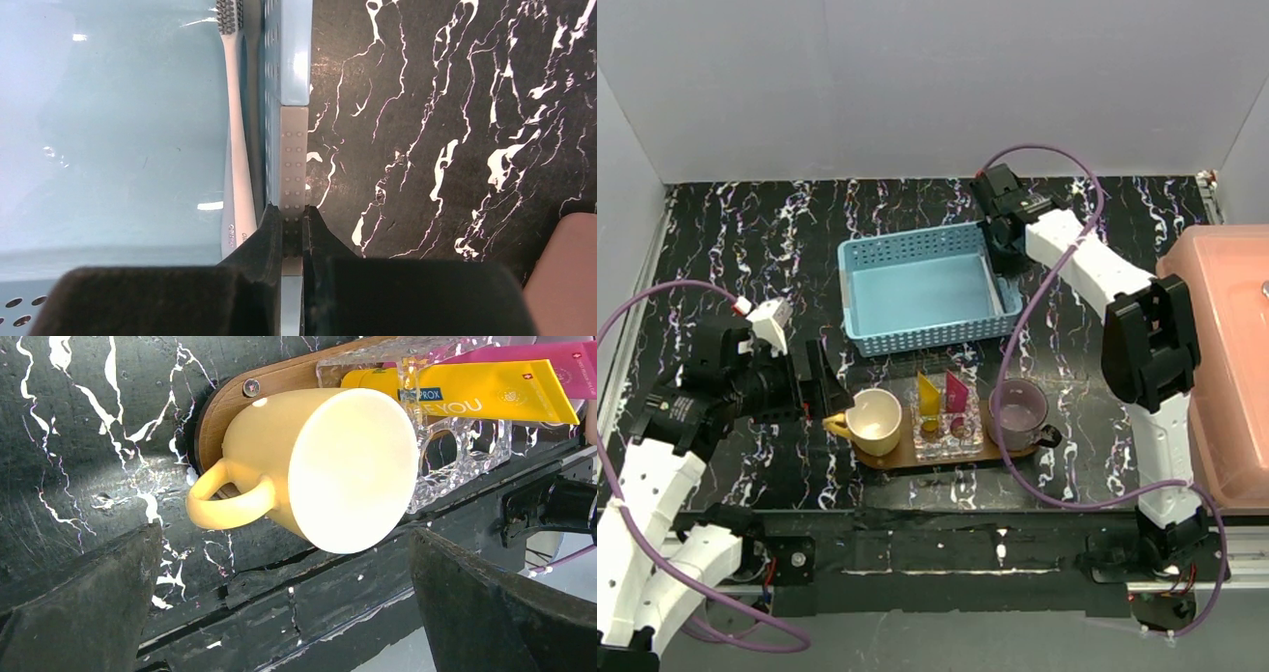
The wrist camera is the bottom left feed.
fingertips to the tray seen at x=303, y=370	0.171 m
